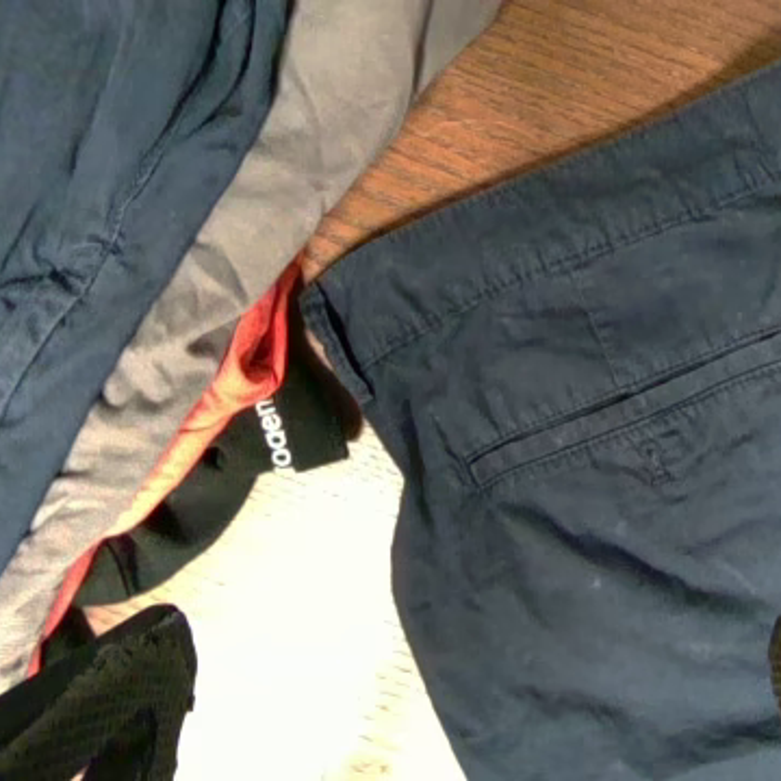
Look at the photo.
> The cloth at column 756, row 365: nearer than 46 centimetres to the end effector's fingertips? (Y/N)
Y.
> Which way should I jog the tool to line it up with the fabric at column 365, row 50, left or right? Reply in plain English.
The side of the gripper that the fabric at column 365, row 50 is on is the left.
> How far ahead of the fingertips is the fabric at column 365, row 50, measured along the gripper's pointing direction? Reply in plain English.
The fabric at column 365, row 50 lies ahead of the gripper tips, along the gripper axis, by 0.183 metres.
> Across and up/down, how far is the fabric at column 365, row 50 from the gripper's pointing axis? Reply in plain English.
In the tool frame, pointing the fingers straight at the fabric at column 365, row 50 calls for a shift of 0.039 metres to the left and 0.071 metres up.
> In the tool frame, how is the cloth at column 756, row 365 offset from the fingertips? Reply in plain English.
The fingertips will meet the cloth at column 756, row 365 after a gripper-frame move of 0.111 metres to the right, 0.045 metres down and 0.194 metres forward.
